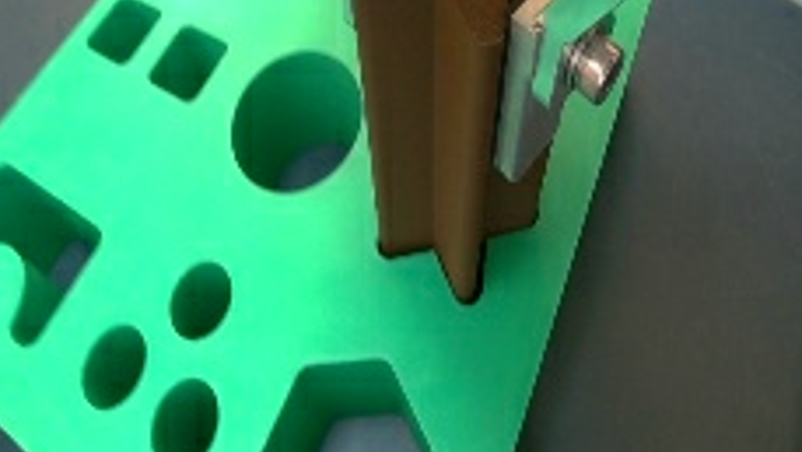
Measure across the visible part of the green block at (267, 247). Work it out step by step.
Actual size ≈ 22.5 cm
Endpoints: (37, 82), (521, 430)
Size in pixels = sqrt((521 - 37)^2 + (430 - 82)^2) = 596 px
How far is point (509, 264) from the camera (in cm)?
18.4
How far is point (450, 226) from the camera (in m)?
0.162
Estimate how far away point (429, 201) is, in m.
0.171
